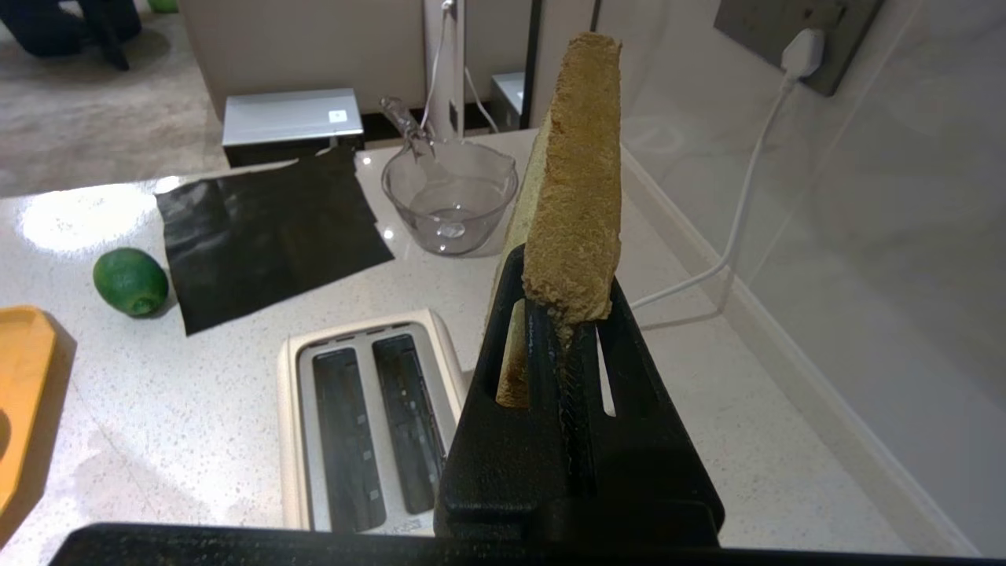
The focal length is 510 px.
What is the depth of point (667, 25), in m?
0.639
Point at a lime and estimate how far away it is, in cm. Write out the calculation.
Pixel: (130, 280)
Edge pixels: (104, 254), (158, 308)
Size in pixels = √((158 − 104)² + (308 − 254)²) = 76 px
Actual size ≈ 8.0 cm
Depth = focal length × actual size ÷ size in pixels = 510 × 8.0 ÷ 76 = 53.7 cm
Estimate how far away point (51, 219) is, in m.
0.662
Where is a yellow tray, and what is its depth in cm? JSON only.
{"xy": [33, 354], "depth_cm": 49.6}
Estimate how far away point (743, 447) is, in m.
0.513
